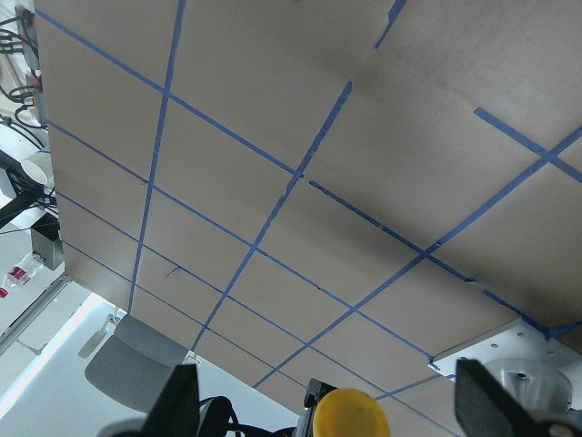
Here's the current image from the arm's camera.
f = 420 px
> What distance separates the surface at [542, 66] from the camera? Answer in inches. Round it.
17
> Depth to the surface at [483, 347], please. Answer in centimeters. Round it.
76
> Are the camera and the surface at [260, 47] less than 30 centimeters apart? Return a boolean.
False
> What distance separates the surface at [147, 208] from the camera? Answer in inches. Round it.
36
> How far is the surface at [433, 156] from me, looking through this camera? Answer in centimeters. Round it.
55
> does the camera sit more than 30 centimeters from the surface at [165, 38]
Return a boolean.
True
